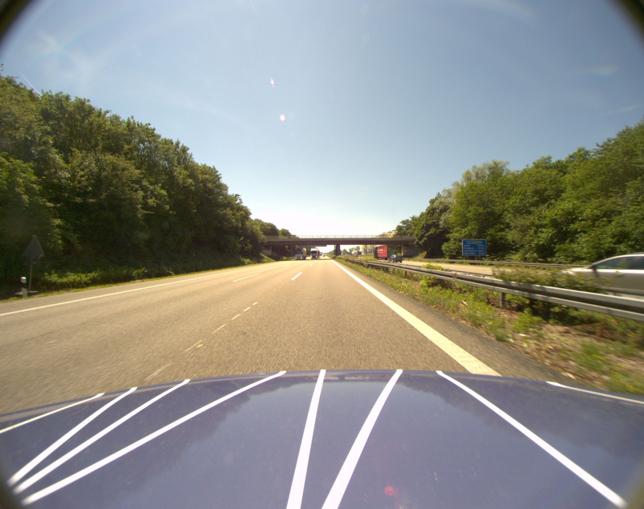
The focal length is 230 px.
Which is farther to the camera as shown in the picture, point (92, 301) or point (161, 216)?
point (161, 216)

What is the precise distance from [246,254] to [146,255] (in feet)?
95.9

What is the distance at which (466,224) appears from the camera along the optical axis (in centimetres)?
4586

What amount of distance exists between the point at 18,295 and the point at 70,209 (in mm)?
8715

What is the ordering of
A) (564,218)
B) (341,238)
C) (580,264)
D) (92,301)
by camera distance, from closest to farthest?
(92,301)
(580,264)
(564,218)
(341,238)

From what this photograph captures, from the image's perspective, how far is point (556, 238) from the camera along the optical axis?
85.8 feet

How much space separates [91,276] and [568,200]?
45967 mm

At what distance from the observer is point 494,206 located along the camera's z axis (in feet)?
137

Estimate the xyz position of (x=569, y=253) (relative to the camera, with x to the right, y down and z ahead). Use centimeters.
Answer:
(2593, -36, 2381)

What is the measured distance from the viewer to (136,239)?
19866 millimetres

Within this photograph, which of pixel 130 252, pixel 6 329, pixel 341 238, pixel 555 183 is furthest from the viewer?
pixel 341 238

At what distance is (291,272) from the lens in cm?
2168

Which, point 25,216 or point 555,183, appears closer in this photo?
point 25,216

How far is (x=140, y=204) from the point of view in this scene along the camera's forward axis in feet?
71.2

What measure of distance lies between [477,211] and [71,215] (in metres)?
52.5

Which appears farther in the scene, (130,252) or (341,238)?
(341,238)

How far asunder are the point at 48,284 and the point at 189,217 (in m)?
16.9

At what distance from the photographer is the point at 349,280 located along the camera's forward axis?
13445 millimetres

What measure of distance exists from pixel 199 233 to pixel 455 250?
4660cm

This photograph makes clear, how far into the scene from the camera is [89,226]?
17.0 meters

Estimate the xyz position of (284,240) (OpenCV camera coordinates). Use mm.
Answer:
(-12553, -5236, 72309)

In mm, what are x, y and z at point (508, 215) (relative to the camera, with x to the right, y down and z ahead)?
(30463, -6821, 37091)

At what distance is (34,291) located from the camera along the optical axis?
11.9 m
